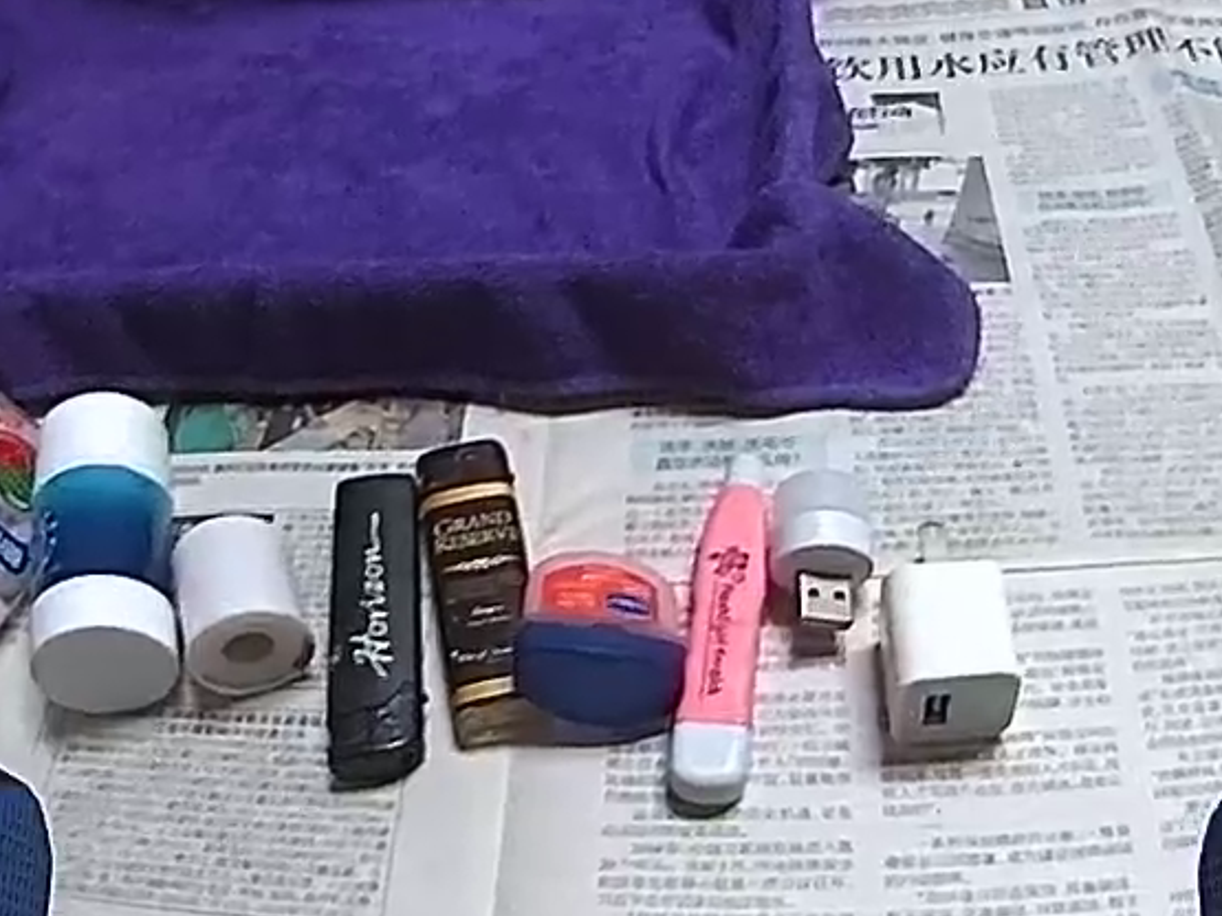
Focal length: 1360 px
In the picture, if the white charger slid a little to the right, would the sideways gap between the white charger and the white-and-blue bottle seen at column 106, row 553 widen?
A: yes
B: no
A: yes

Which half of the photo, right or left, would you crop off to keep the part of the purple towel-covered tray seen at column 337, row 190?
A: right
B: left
A: right

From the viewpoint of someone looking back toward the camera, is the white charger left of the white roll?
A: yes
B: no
A: yes

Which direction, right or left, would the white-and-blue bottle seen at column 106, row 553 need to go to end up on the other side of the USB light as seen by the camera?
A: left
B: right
B: right

